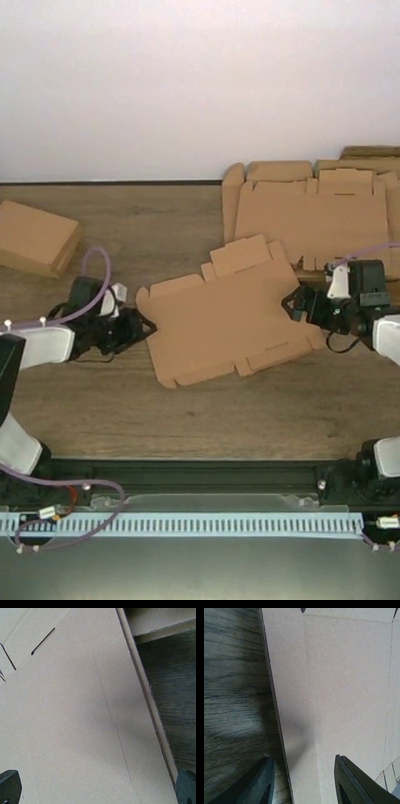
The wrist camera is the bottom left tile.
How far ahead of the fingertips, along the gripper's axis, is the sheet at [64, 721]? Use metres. 0.085
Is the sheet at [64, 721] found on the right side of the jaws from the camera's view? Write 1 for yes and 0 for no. 0
